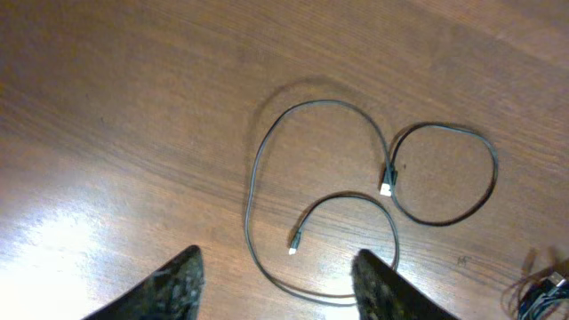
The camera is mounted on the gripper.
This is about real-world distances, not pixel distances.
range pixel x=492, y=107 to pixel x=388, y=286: 34 centimetres
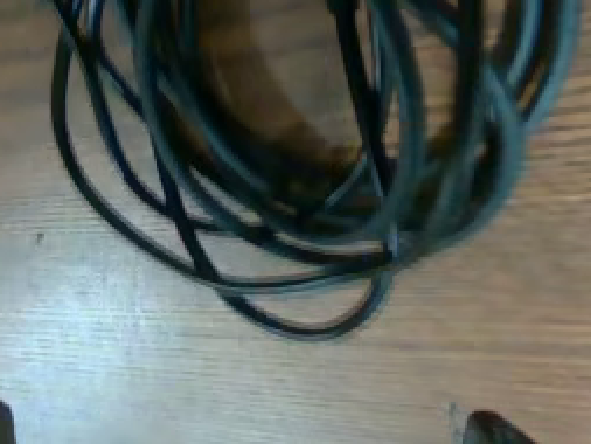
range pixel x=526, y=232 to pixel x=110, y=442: 15 centimetres
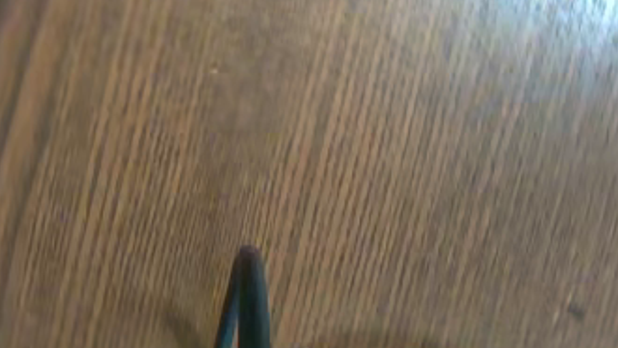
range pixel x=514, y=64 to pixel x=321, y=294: 8 centimetres
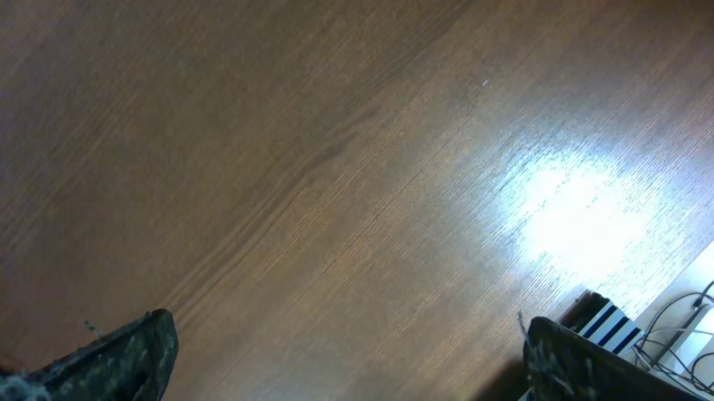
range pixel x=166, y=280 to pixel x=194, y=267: 3 centimetres
